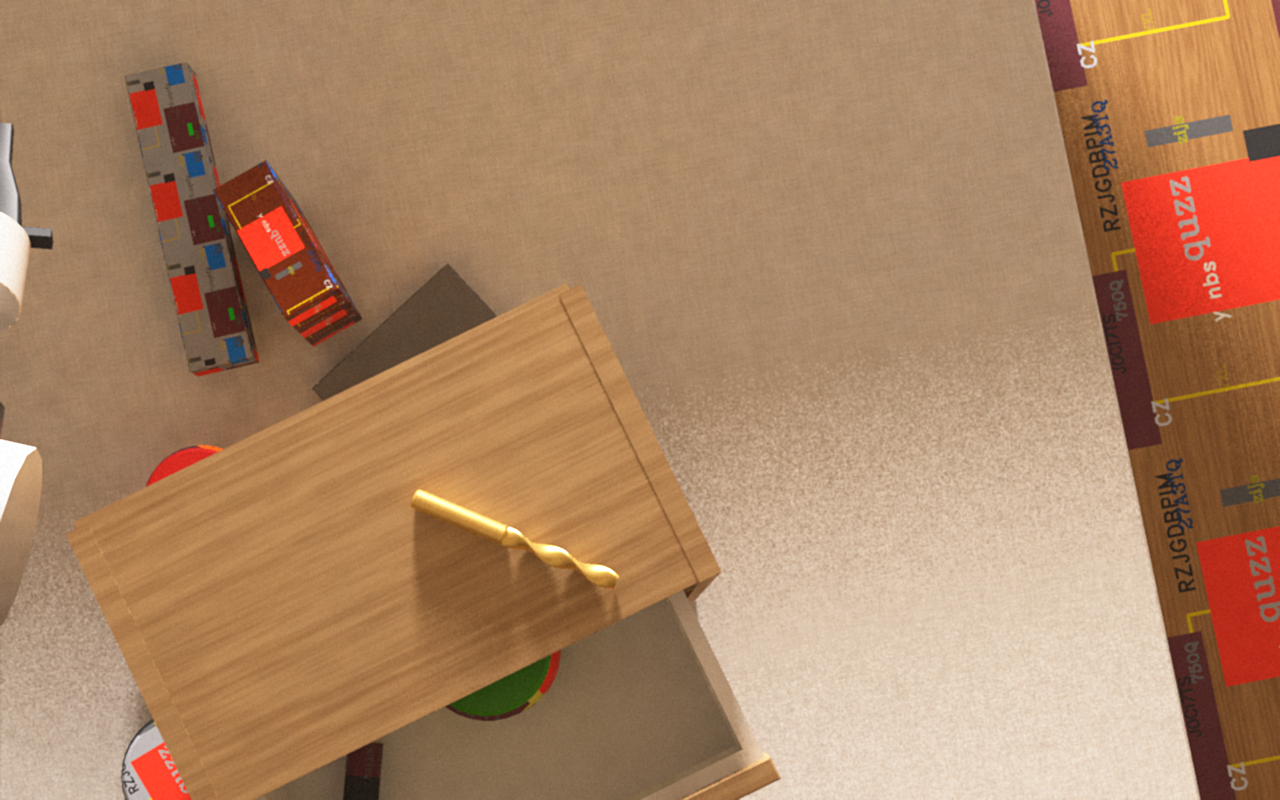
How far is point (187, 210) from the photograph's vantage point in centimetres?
221.2

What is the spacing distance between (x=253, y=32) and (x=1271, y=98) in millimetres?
1215

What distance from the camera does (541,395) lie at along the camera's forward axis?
62.02 inches

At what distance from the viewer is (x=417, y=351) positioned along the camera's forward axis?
2222mm

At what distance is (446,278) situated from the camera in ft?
7.302

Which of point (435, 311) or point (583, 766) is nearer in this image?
point (583, 766)

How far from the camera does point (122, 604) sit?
1566 millimetres

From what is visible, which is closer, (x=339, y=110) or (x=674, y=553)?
(x=674, y=553)

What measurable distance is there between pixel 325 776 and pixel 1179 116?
64.68 inches

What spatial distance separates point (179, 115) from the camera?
221.7cm

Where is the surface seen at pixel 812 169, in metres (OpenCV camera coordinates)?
(0.119, -0.159, 2.257)

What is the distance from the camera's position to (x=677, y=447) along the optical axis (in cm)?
224.1

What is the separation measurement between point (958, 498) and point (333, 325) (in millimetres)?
442

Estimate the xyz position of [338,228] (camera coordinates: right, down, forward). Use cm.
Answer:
(-20.8, -11.8, 225.3)

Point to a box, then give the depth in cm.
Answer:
(287,254), 206.5 cm

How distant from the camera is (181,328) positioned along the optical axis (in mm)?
2205

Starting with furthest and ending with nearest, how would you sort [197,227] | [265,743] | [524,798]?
[197,227] → [524,798] → [265,743]

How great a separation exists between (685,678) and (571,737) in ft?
0.218
